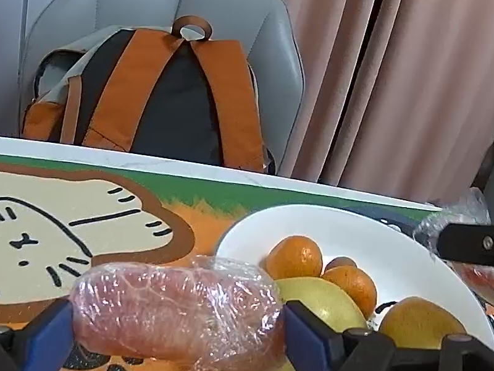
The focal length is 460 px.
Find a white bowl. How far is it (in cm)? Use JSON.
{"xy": [402, 271], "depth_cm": 32.6}
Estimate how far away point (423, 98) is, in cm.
156.5
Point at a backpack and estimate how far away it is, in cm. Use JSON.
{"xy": [148, 92], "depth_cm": 66.1}
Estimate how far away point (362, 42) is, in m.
1.43
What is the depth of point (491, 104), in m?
1.62
